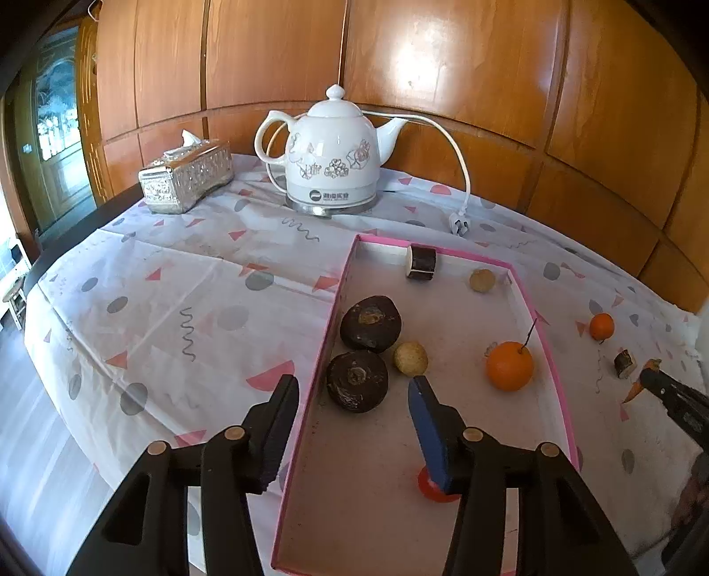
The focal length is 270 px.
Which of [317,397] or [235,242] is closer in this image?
[317,397]

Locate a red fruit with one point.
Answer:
(426, 484)

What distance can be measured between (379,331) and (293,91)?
1.754ft

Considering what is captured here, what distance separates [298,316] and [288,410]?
0.147 meters

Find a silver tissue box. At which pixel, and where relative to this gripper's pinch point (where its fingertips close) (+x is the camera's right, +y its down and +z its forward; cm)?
[186,177], offset (-29.0, -26.2, 24.0)

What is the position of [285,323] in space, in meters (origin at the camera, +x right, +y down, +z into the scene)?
(-0.059, 0.014, 0.232)

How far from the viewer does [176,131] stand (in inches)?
21.28

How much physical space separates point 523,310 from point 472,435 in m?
0.217

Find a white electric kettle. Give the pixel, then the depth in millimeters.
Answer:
[329, 155], 326 millimeters

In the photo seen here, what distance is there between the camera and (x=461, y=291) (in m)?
0.277

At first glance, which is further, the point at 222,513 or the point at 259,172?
the point at 259,172

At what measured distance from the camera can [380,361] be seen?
182 mm

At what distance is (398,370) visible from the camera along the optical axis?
0.203 meters

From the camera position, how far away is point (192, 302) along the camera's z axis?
0.798 feet

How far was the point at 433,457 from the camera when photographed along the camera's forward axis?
0.250 ft

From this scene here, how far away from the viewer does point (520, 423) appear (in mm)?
170

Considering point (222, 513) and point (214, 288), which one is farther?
point (214, 288)

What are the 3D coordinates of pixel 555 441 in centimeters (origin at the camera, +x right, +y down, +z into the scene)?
(15.5, 10.3, 14.5)

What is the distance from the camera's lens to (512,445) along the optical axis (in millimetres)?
157

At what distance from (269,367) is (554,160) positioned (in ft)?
1.841

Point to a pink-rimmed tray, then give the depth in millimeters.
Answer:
(519,283), 258 millimeters
